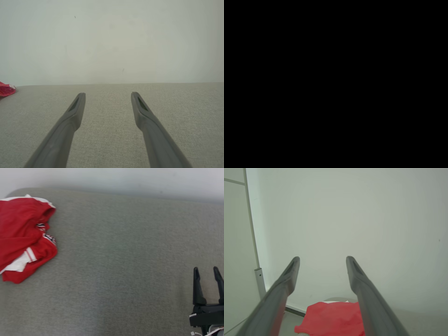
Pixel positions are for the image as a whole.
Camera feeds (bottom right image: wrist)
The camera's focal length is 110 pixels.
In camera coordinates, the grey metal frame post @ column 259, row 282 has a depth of 716 millimetres.
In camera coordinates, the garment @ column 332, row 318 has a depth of 303 millimetres.
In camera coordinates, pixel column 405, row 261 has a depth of 535 millimetres.
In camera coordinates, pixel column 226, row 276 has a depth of 530 millimetres.
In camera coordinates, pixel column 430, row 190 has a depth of 470 millimetres.
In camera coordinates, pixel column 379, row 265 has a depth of 569 millimetres.
